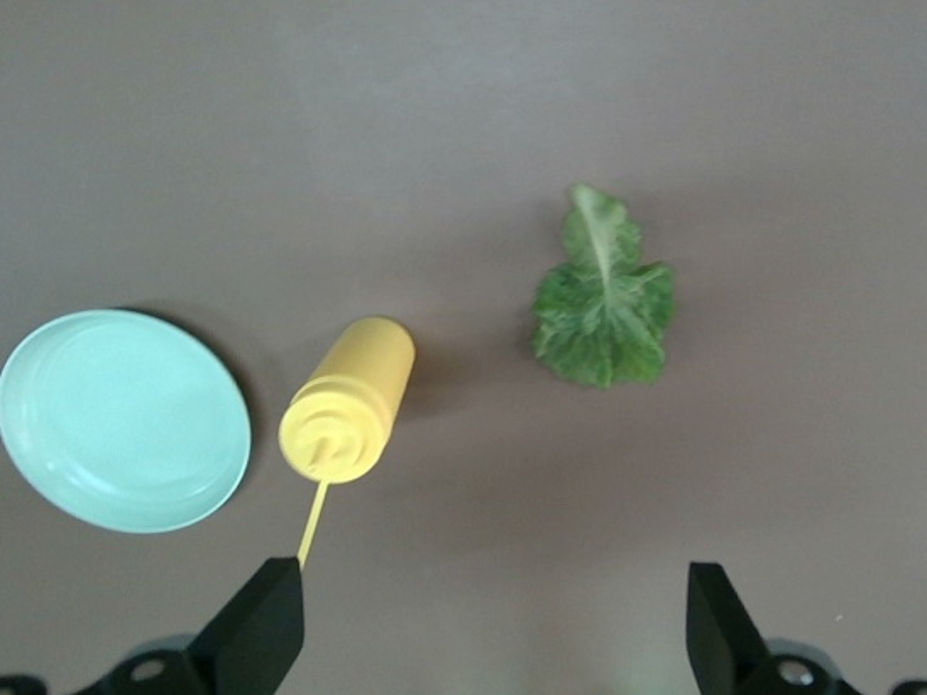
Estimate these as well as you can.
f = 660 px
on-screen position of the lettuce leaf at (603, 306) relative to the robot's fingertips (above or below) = above
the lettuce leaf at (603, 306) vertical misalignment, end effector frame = up: 0.043 meters
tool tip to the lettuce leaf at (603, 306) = 0.378 meters
